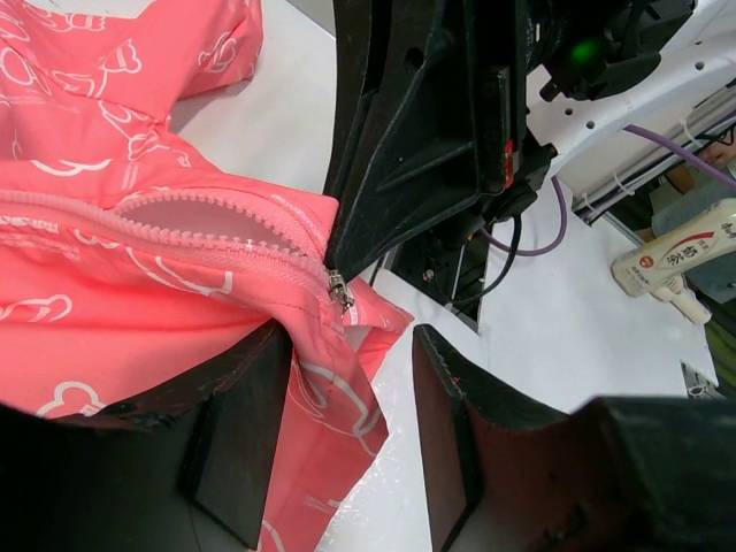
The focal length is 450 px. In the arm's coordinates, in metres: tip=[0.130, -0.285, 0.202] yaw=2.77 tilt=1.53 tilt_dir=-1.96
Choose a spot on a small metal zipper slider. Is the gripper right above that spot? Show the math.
Small metal zipper slider: at (338, 286)
Going straight down, the gripper lands at: (344, 335)
Gap right in the image ≈ -0.005 m
Gap up in the image ≈ 0.016 m
Image right, in the arm's axes = (cos(yaw), sin(yaw)) = (cos(2.77), sin(2.77)) = (-0.932, 0.363)
Image up, in the arm's axes = (-sin(yaw), cos(yaw)) = (-0.363, -0.932)
Move = gap right · image right + gap up · image up = -0.005 · (-0.932, 0.363) + 0.016 · (-0.363, -0.932) = (-0.001, -0.017) m
Target = tip + move = (0.130, -0.285) + (-0.001, -0.017) = (0.129, -0.302) m
Distance to move = √((-0.001)² + (-0.017)²) = 0.017 m
Lined up (within 0.02 m)? 0.017 < 0.02, so yes
